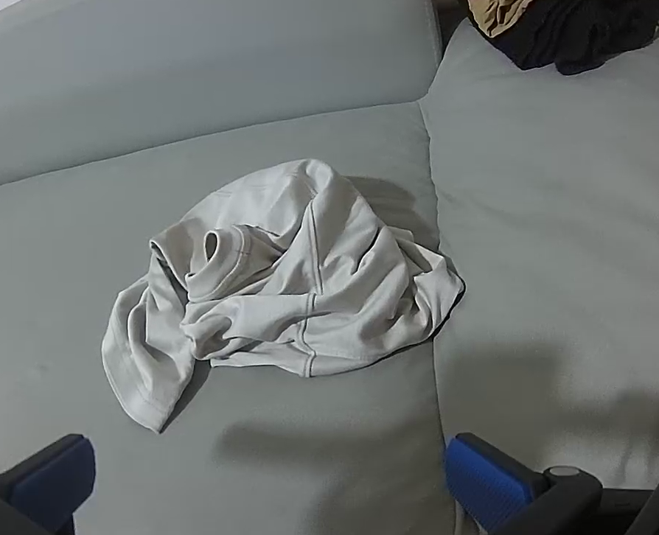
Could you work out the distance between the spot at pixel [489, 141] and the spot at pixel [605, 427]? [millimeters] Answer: 280
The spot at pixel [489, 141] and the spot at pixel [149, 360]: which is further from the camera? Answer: spot at pixel [489, 141]
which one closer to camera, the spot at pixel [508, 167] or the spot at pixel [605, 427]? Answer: spot at pixel [605, 427]
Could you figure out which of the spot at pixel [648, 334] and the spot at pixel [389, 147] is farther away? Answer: spot at pixel [389, 147]
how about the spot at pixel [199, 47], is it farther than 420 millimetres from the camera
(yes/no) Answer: Yes.
